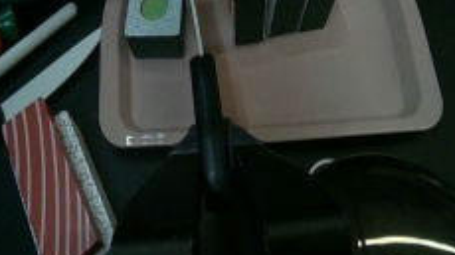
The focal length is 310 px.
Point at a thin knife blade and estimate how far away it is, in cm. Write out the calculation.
Pixel: (54, 76)
Opposite edges: (47, 67), (60, 84)
Size in pixels = sqrt((60 - 47)^2 + (84 - 67)^2) = 21 px
Real size: about 1.5 cm
Depth = focal length * real size / size in pixels = 310 * 1.5 / 21 = 22.1 cm
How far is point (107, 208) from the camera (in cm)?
17.8
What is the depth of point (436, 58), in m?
0.224
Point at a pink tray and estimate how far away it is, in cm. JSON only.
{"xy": [370, 70], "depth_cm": 21.8}
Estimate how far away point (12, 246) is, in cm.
18.3
